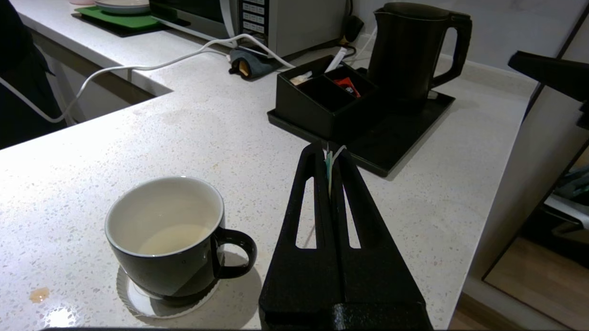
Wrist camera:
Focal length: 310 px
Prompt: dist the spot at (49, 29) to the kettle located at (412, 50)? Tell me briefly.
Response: 39.5 in

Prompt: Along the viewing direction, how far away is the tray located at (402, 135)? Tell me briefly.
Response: 21.4 in, roughly.

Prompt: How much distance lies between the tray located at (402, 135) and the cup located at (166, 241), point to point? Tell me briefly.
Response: roughly 16.3 in

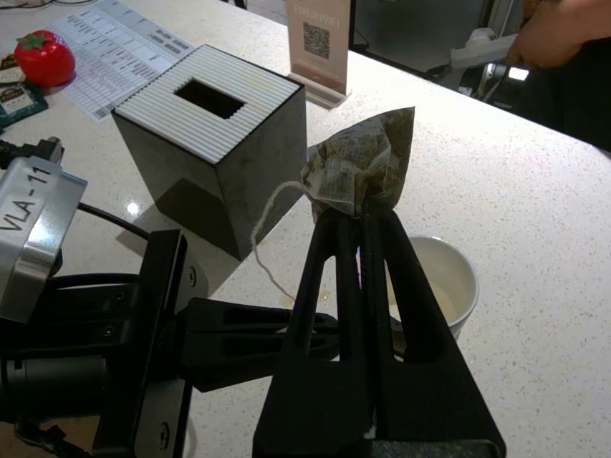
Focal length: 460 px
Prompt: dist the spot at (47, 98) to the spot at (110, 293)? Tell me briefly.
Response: 24.2 in

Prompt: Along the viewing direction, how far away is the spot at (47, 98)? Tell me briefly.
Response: 27.4 in, roughly.

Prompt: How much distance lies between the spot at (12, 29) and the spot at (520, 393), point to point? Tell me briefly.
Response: roughly 37.5 in

